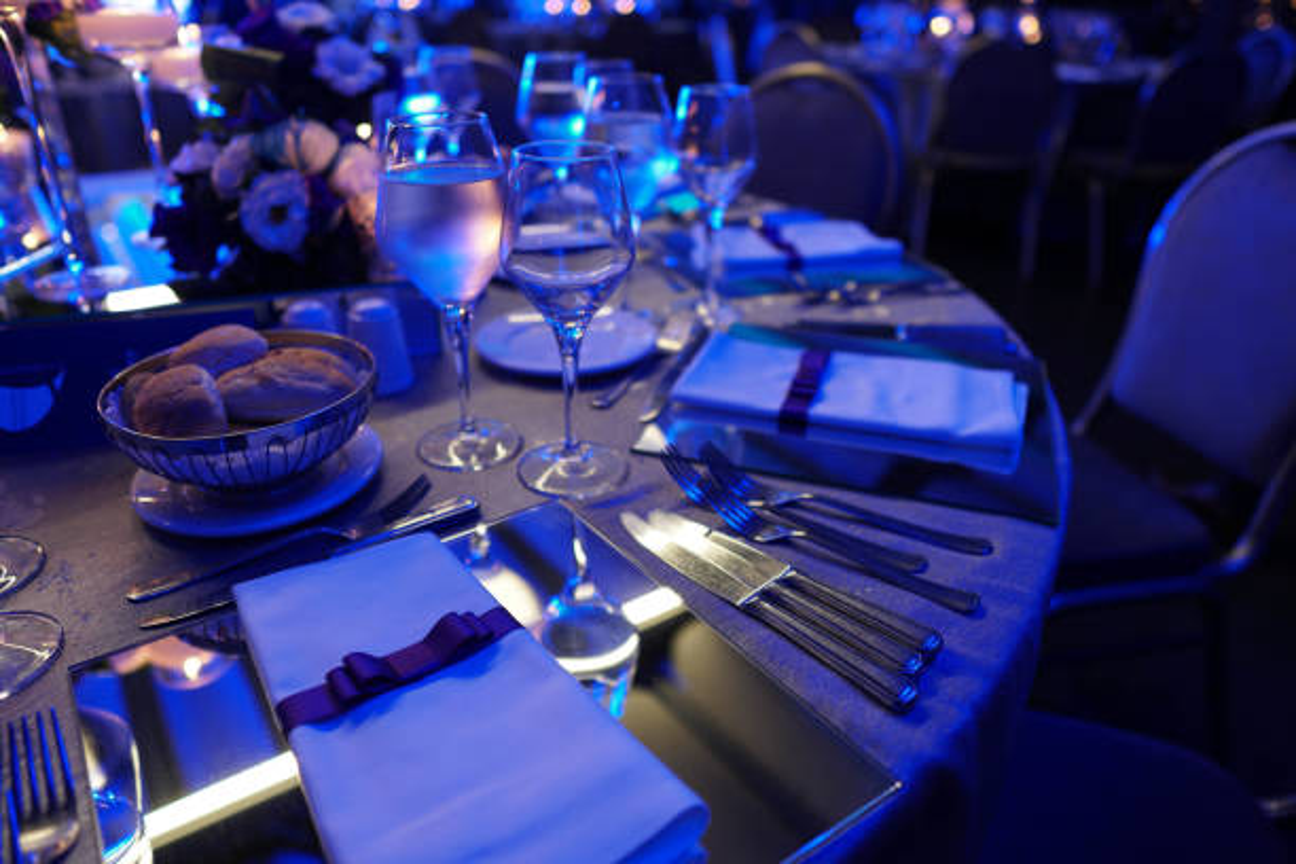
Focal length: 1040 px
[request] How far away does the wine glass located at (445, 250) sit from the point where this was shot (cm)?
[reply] Approx. 59.1cm
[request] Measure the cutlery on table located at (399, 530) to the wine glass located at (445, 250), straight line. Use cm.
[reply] Approx. 16.3cm
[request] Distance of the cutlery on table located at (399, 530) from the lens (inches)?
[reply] Approx. 21.1in
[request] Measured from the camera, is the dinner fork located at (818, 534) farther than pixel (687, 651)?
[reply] Yes
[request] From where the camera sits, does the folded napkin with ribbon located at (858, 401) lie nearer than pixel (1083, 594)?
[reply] Yes
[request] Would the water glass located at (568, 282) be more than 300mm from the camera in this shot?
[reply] Yes
